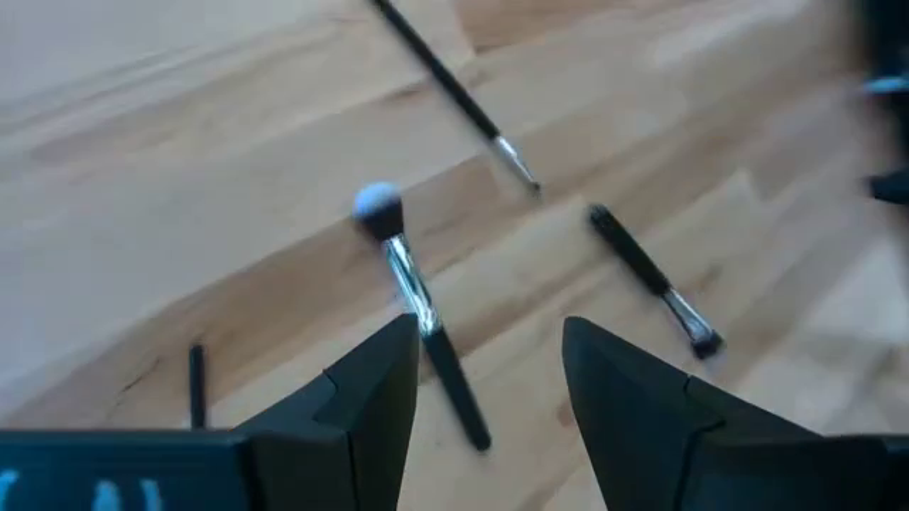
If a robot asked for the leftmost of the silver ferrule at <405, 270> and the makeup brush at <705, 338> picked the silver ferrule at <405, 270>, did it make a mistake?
no
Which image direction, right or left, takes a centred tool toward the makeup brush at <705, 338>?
right
